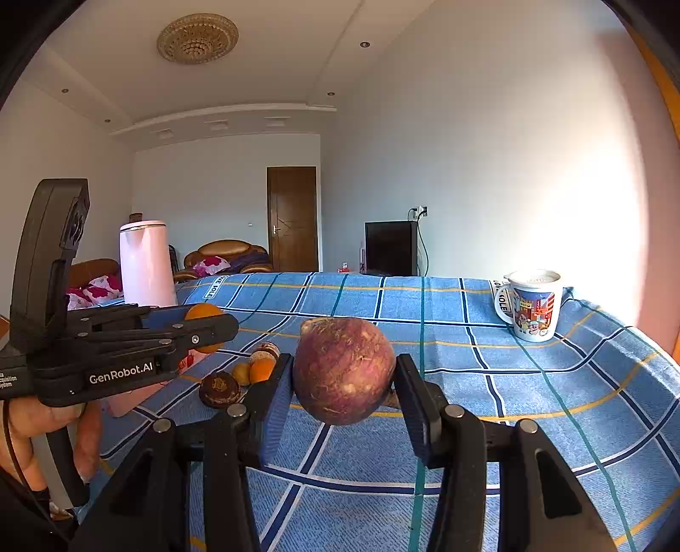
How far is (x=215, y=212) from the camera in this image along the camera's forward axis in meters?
3.88

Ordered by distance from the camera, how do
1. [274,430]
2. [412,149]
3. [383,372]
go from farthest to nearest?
[412,149], [383,372], [274,430]

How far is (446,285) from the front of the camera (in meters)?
0.47

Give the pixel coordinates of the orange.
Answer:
[202, 312]

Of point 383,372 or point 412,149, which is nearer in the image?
point 383,372

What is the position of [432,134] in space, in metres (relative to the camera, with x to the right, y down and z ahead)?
(0.615, -1.086, 1.480)

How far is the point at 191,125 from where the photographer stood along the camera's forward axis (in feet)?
9.71

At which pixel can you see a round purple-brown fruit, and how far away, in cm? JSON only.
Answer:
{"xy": [343, 370], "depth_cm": 9.5}

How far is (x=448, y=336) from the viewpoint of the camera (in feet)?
1.18

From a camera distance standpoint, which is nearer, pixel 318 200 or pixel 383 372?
pixel 383 372

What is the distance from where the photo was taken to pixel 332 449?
0.567ft

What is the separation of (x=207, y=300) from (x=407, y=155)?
1.87 m

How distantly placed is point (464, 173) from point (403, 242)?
637 millimetres

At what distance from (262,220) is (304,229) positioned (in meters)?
0.78

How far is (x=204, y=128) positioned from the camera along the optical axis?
315.6 centimetres

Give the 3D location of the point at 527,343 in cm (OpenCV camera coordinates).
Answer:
(28.1, 7.7, 32.0)

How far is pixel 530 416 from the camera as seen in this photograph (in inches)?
6.85

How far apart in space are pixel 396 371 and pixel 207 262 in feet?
12.56

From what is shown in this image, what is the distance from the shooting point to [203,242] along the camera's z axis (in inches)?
153.36
